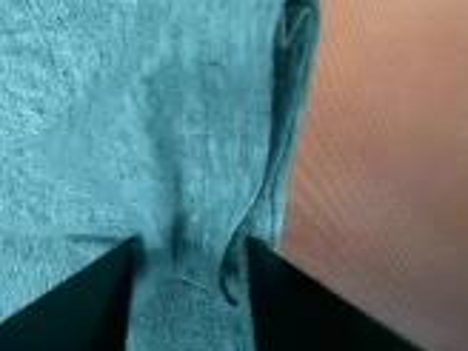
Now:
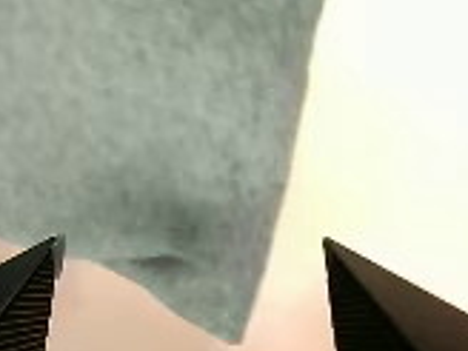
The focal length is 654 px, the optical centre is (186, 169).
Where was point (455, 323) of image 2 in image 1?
on the gripper
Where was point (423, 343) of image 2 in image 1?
on the gripper
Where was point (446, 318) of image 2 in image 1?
on the gripper
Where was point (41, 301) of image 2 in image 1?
on the gripper
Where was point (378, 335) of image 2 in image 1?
on the gripper
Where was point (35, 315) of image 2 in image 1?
on the gripper
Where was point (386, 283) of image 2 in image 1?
on the gripper
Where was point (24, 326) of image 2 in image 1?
on the gripper
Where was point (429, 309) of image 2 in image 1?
on the gripper
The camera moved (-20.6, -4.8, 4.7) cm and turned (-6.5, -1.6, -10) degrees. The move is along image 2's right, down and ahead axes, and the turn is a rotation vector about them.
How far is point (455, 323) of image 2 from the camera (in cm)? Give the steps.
Match in image 1: it moves with the camera, so can't triangulate
Estimated depth ≈ 14.1 cm
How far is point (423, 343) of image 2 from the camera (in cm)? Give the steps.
Match in image 1: it moves with the camera, so can't triangulate
Estimated depth ≈ 13.4 cm
